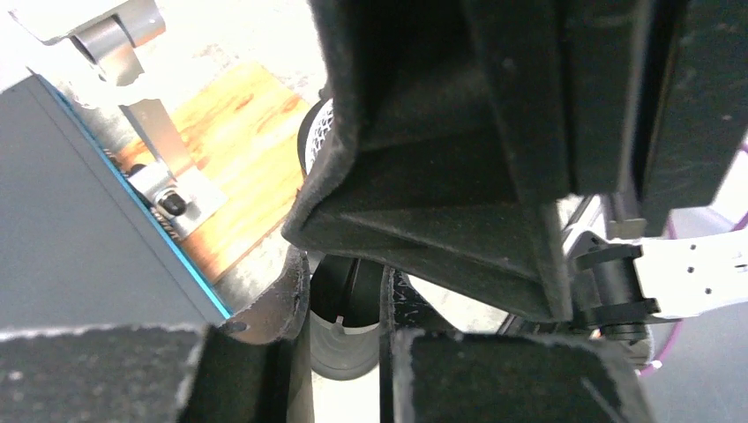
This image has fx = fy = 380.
[request] In which lateral direction, left or right, does the wooden board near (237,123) sit relative to the gripper?
[a] left
[b] right
[reply] [a] left
[request] How far ahead of the fingertips, along the approach axis, is the wooden board?
[a] 13.4 inches
[b] 24.3 inches
[reply] [a] 13.4 inches
